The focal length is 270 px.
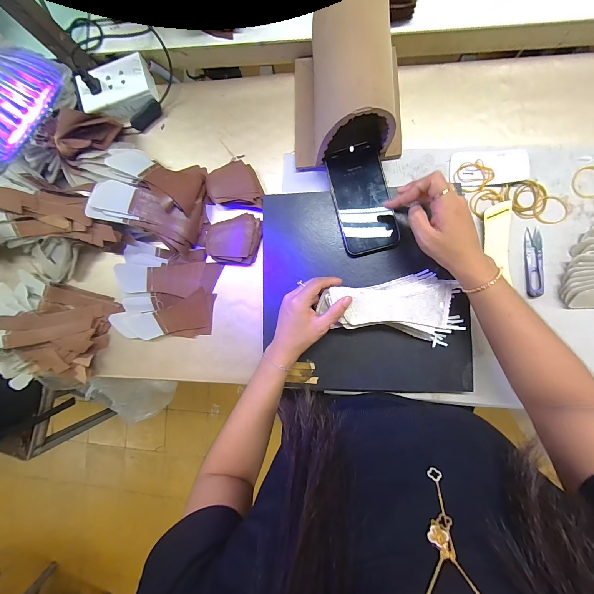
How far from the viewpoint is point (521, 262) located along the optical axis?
0.40 m

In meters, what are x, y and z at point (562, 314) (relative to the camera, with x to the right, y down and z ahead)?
(0.386, 0.025, 0.390)

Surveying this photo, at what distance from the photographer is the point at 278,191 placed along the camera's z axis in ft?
1.48

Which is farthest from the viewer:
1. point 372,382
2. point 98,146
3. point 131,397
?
point 131,397

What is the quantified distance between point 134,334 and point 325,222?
0.38m

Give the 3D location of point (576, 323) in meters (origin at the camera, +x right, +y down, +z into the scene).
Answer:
(0.405, 0.039, 0.388)

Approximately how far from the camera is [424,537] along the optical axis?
0.17 meters

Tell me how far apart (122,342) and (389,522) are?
0.48 meters

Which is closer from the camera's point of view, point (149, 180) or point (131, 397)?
point (149, 180)

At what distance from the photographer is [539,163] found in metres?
0.40

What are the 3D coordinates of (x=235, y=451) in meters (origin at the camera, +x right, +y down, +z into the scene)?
(-0.081, 0.202, 0.351)

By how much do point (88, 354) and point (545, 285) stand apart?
0.74m

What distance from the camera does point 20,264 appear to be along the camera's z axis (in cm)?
49.6

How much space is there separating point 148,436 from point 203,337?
1080 millimetres

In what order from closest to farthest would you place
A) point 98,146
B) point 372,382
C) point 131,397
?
point 372,382 → point 98,146 → point 131,397

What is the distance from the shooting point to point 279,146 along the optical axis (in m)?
0.45

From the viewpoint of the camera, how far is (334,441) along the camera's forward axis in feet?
0.76

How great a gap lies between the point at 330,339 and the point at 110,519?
5.525 feet

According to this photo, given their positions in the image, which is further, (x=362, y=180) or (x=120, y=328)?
(x=120, y=328)

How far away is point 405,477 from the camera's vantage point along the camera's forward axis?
0.679ft

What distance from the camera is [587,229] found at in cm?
38.5

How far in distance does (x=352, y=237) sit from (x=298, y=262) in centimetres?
9.1

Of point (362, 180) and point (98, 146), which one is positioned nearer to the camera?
point (362, 180)
